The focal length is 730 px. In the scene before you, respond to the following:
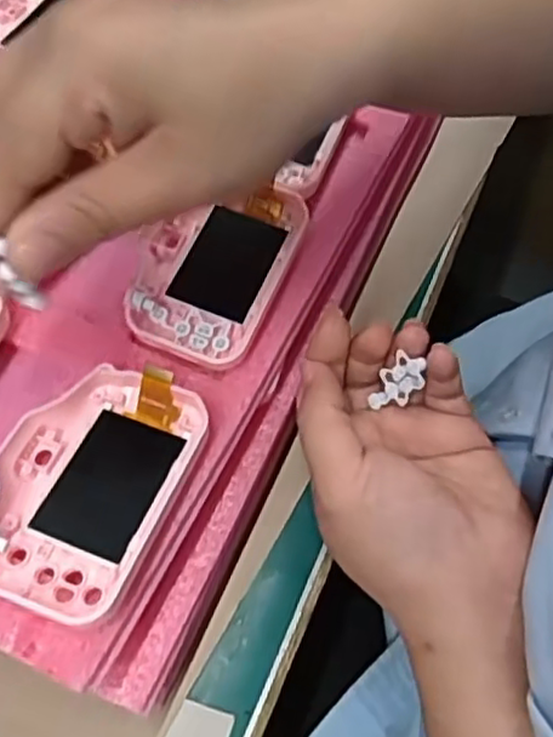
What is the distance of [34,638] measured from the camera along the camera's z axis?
254 mm

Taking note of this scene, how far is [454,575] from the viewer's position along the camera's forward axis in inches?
10.03

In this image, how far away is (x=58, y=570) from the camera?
0.845ft

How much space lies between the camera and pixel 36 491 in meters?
0.27

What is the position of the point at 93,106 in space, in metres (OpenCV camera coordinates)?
(-0.047, -0.070, 0.190)

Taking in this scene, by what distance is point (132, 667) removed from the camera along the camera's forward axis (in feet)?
0.91

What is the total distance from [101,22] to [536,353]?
30.5 centimetres

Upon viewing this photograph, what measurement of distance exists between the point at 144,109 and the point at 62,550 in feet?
0.49

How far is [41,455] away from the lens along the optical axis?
0.916 ft

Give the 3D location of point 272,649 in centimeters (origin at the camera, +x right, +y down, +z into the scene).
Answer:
(0.1, 11.2, 32.0)

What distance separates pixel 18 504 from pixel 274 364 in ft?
0.34

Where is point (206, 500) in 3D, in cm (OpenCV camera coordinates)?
(-2.4, 4.6, 28.0)

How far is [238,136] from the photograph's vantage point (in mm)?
205

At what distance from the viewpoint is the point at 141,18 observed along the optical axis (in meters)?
0.19

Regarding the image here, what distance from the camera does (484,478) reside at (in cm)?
29.1
